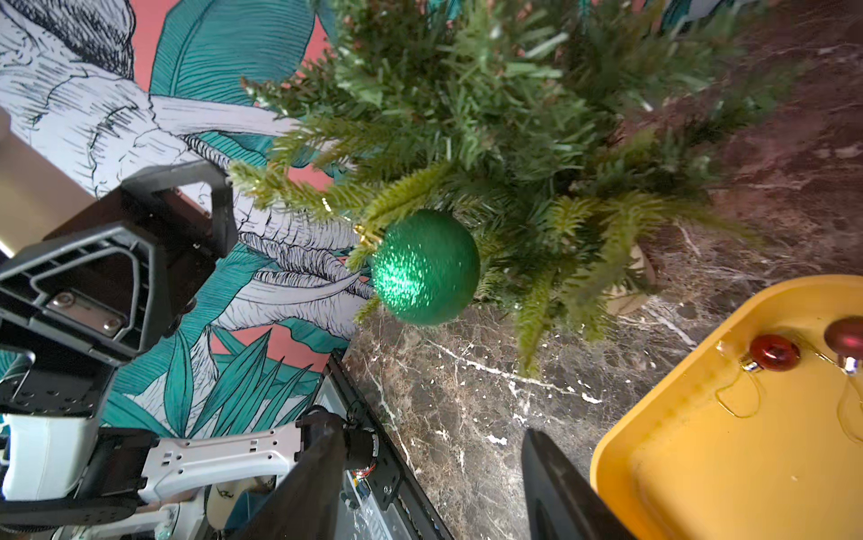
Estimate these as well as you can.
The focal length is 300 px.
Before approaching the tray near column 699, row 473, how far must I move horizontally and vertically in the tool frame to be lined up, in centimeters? Right: 23.8 cm, then down: 17.3 cm.
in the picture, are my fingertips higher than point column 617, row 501 Yes.
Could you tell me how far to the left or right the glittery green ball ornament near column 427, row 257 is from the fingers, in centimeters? Left: 0.1 cm.
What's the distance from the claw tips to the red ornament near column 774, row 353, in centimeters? 31.5 cm.
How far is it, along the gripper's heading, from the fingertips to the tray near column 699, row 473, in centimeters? 10.5 cm.
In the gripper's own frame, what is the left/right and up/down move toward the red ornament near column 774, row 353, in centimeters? Right: 27.7 cm, then down: 7.1 cm.
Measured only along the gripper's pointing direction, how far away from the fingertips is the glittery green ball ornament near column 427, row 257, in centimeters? 5.9 cm.
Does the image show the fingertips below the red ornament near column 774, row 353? Yes.
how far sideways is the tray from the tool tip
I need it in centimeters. Right: 23.8 cm.
